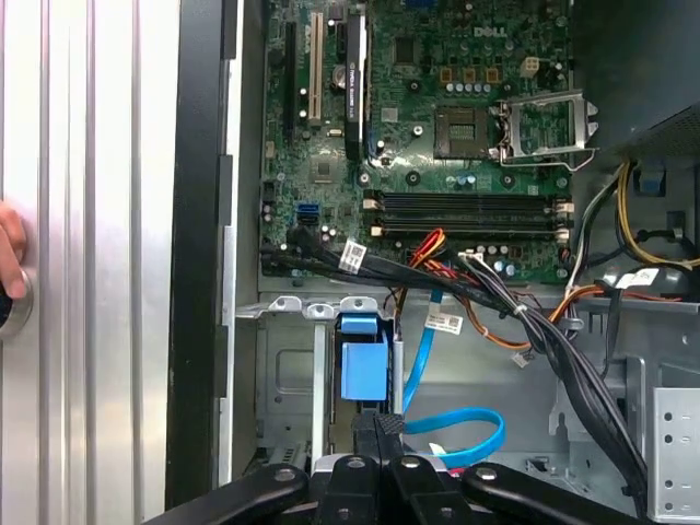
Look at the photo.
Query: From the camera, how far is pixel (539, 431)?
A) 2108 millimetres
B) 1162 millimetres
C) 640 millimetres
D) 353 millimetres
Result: D
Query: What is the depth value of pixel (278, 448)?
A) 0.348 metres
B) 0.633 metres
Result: A
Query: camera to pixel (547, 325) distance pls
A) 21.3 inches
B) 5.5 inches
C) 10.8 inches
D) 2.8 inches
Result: C
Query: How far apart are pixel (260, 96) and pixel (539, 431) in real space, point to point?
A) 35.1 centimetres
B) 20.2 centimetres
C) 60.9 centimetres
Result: A
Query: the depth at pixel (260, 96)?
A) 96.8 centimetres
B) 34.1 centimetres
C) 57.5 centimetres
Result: B
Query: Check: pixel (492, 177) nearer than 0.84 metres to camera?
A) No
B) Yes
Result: B
